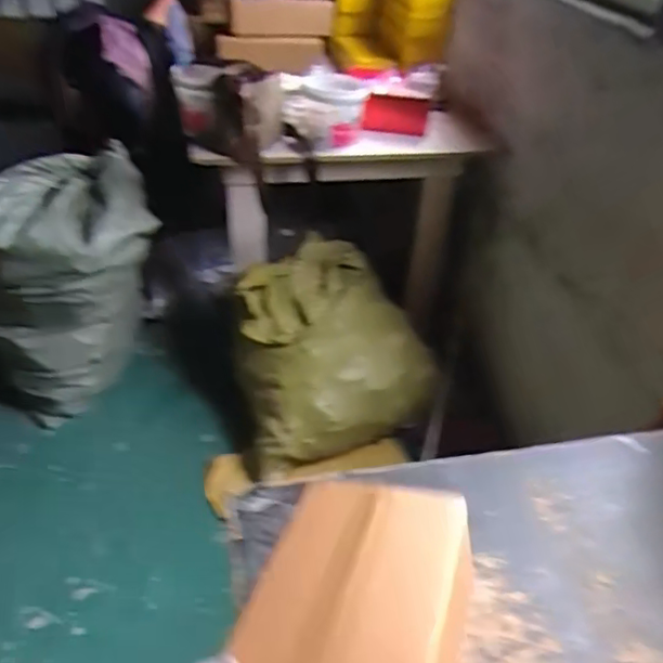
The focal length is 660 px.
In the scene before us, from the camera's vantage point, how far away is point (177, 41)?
89.35 inches

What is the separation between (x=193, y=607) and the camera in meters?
1.576

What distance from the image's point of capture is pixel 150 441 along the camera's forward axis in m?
1.917

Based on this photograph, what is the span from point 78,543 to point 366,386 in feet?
2.883

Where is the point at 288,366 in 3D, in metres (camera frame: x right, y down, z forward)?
(-0.122, 0.101, 1.881)

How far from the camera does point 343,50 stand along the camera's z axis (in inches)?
97.11

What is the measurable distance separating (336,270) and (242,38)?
805mm

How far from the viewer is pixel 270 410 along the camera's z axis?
1794 mm

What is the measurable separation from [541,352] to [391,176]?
674 mm

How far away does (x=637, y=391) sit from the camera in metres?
1.671

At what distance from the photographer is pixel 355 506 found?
0.657 meters

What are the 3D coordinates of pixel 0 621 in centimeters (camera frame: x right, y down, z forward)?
(-74.5, 65.3, 148.0)

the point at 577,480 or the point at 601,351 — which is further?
the point at 601,351

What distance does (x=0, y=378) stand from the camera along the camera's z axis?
195.8 centimetres

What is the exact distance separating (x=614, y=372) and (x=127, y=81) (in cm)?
174.6

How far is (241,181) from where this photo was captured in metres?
1.827

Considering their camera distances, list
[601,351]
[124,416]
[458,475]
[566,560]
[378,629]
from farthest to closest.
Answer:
[124,416] > [601,351] > [458,475] > [566,560] > [378,629]

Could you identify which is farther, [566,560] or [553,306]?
[553,306]

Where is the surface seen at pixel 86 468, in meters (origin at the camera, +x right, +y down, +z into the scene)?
(-0.690, 0.386, 1.849)

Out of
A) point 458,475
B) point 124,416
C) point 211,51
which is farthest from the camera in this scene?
point 211,51

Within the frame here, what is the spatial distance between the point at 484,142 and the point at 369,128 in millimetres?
321

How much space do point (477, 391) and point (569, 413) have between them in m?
0.286
